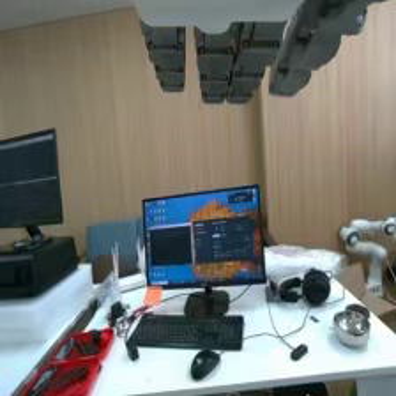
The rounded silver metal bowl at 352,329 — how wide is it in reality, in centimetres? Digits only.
10.3
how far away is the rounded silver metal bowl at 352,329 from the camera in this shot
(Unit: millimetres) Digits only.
805
